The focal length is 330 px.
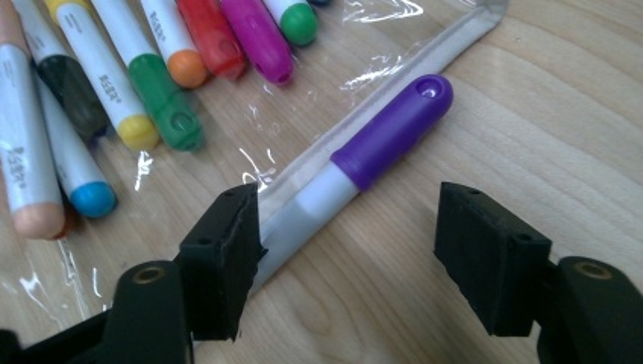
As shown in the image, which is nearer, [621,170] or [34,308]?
[621,170]

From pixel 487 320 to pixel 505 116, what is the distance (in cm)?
7.6

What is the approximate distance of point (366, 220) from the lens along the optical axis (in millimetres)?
117

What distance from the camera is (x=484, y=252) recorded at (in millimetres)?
71

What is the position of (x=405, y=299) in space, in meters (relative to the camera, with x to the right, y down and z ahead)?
(0.028, 0.038, 0.107)

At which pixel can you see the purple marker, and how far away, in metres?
[376, 147], 0.110 metres

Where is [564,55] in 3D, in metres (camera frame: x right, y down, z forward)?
(0.087, -0.045, 0.117)

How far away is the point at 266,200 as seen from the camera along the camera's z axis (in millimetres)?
120

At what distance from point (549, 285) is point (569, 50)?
96 millimetres

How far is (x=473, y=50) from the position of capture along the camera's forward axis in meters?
0.124

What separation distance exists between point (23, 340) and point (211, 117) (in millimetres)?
118

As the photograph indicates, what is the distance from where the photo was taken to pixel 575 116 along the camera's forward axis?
111 mm

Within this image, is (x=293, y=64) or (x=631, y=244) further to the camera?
(x=293, y=64)

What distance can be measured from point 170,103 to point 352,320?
0.107 m

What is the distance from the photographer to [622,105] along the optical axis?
0.108 m

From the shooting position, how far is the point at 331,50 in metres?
0.137

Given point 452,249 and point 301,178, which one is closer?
point 452,249

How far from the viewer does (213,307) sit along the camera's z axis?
0.065 metres
